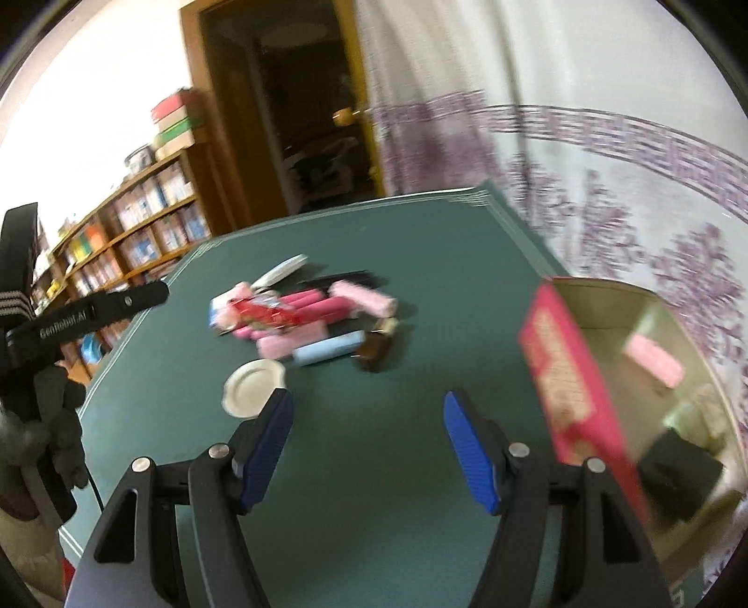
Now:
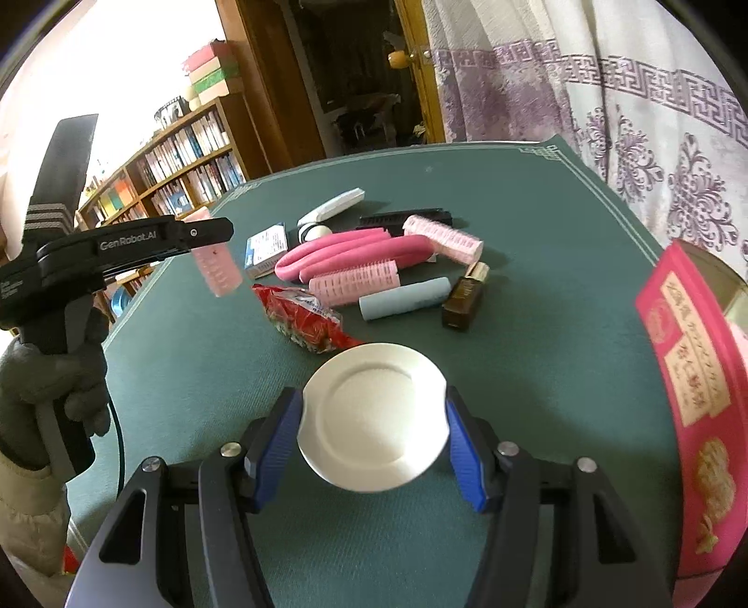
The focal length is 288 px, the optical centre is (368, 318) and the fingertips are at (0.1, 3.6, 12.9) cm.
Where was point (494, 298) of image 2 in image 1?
[403, 342]
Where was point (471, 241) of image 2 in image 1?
[384, 299]
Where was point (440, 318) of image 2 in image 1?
[356, 362]
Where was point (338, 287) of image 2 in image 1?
[280, 343]
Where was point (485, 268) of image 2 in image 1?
[393, 321]
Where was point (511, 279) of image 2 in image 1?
[418, 326]
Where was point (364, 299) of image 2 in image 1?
[298, 350]
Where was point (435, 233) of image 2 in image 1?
[356, 294]
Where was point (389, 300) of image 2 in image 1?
[318, 350]
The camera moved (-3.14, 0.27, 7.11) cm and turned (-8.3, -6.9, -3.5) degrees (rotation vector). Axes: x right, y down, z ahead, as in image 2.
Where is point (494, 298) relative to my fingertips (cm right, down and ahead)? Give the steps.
In image 1: (403, 342)
Lens distortion: too large to triangulate
Depth by eye ≈ 20.7 cm
Right of the camera ≈ 9.8 cm
Down from the camera ≈ -1.6 cm
Offset = (right, down, depth) - fingertips = (9.8, -1.6, 20.7) - (0.1, 3.6, 12.9) = (9.7, -5.2, 7.8) cm
Between the fingers? no
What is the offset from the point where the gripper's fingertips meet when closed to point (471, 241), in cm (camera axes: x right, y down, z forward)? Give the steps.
In image 1: (384, 299)
Lens distortion: too large to triangulate
Depth by eye ≈ 22.2 cm
Right of the camera ≈ 8.5 cm
Down from the camera ≈ -6.4 cm
Offset = (right, down, depth) - fingertips = (8.5, -6.4, 22.2) - (0.1, 3.6, 12.9) = (8.4, -10.0, 9.3) cm
Between the fingers? no
